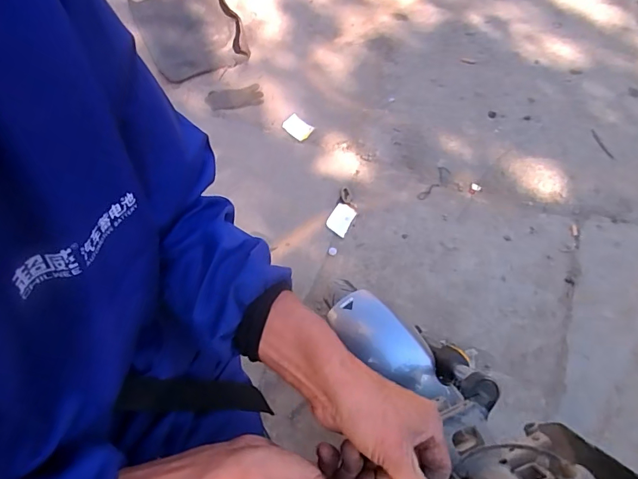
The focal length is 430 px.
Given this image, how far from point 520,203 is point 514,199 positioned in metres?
0.019

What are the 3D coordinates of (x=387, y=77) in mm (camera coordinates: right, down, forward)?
(222, -535, 1443)

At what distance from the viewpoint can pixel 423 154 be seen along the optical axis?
4.320 ft

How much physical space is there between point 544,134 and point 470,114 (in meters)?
0.220

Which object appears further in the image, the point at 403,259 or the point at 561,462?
the point at 403,259

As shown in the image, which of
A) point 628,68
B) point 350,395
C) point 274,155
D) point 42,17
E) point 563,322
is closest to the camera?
point 42,17

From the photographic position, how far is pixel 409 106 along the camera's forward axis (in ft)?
4.531

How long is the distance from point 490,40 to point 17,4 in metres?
1.633

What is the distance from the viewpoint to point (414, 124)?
1.357 m

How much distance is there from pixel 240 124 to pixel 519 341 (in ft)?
3.204

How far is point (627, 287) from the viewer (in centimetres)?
113.2

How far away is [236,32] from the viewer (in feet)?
4.739

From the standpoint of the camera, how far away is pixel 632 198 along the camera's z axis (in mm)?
1243

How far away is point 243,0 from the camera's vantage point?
1538mm

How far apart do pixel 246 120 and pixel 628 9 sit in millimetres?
1412

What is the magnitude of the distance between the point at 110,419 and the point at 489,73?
4.795ft

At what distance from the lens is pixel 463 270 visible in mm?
1177

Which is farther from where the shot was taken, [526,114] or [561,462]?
[526,114]

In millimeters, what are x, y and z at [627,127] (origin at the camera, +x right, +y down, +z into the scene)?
(914, -335, 1365)

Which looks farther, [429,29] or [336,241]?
[429,29]

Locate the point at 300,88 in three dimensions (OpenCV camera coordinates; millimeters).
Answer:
(-64, -503, 1434)

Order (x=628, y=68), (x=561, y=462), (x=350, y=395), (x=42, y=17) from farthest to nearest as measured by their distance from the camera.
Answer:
1. (x=628, y=68)
2. (x=561, y=462)
3. (x=350, y=395)
4. (x=42, y=17)

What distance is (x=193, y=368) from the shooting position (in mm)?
447
